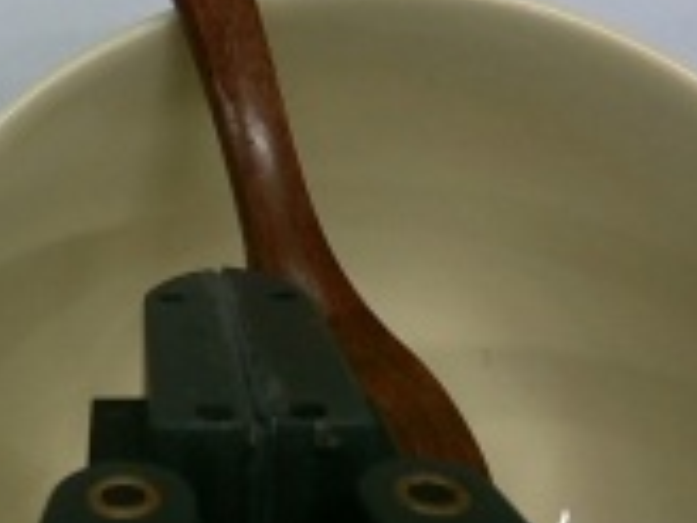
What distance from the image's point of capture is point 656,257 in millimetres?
138

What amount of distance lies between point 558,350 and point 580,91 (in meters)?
0.045

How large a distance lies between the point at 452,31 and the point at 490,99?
12 millimetres

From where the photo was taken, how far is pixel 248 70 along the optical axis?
113mm

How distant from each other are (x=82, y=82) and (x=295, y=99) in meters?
0.032

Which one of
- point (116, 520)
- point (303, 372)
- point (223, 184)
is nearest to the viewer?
point (116, 520)

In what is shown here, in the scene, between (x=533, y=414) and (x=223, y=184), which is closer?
(x=223, y=184)

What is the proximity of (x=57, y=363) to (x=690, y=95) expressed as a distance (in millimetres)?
91

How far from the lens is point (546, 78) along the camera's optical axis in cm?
12.8

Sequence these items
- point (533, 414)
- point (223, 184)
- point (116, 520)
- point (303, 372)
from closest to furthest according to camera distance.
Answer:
point (116, 520) < point (303, 372) < point (223, 184) < point (533, 414)

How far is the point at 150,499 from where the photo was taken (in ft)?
0.223

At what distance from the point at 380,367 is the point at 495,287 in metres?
0.052

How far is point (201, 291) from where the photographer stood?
102 mm

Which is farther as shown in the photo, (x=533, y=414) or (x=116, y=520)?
(x=533, y=414)

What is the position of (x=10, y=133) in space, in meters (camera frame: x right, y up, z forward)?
(-0.041, 0.016, 0.107)

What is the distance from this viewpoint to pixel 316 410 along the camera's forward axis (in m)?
0.081

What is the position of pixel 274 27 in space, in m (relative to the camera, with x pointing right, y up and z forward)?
(-0.010, 0.030, 0.121)

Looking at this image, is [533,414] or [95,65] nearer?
[95,65]

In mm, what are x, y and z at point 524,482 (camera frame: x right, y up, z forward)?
(27, -36, 157)

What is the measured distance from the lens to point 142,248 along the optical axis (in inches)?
5.40

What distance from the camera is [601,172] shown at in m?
0.136

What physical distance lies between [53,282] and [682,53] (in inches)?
5.70

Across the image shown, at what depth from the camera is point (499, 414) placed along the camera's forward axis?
6.31 inches
